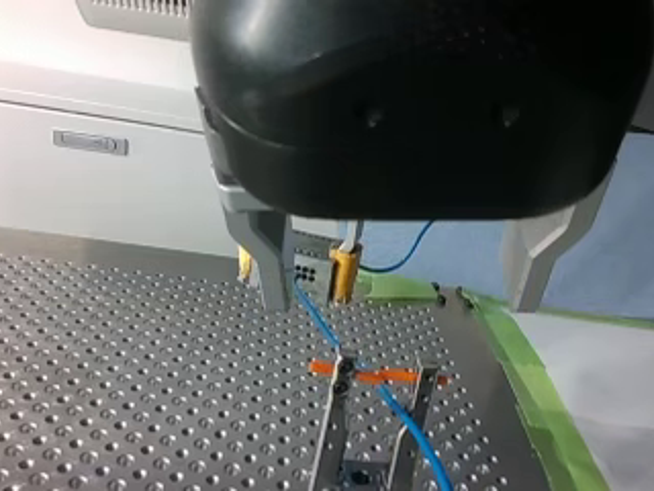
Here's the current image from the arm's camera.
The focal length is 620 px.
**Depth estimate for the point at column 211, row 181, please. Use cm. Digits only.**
107.1

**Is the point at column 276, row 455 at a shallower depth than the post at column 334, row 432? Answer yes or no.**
no

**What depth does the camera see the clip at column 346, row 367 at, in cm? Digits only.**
17.6

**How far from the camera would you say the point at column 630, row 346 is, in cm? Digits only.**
62.5

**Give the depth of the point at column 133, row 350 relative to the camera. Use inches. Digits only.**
18.3

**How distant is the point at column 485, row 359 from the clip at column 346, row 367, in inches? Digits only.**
15.4

